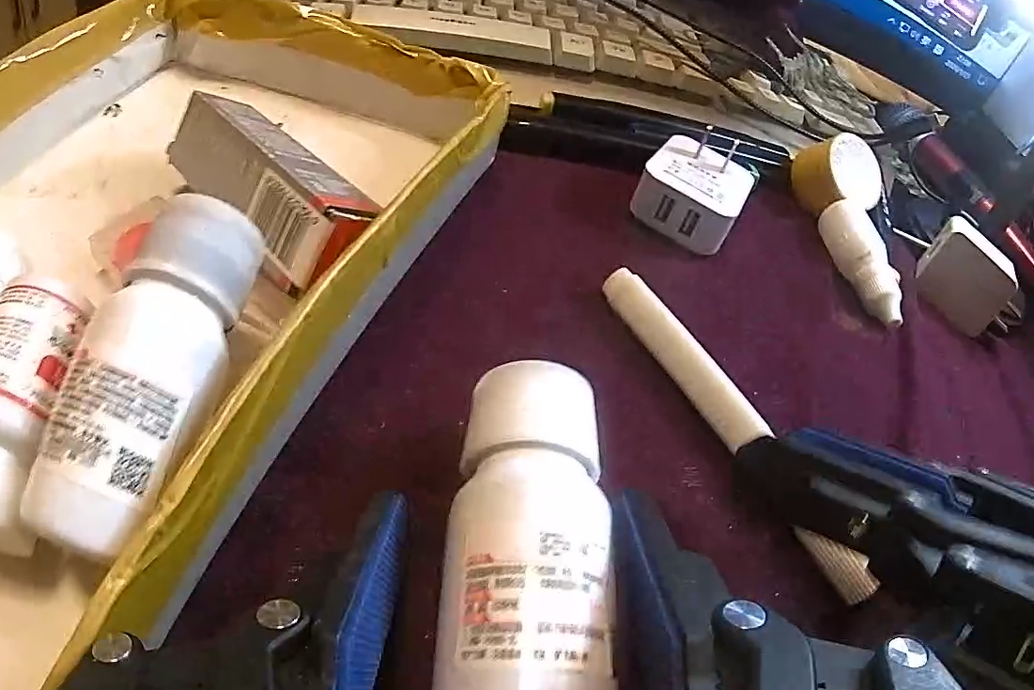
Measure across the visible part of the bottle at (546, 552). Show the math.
Real size ~ 3.0 cm
Edge pixels: (444, 548), (612, 555)
Apparent size = sqrt((612 - 444)**2 + (555 - 548)**2) = 168 px
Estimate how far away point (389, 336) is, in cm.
16.1
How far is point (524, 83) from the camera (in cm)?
26.6
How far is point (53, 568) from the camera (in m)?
0.096
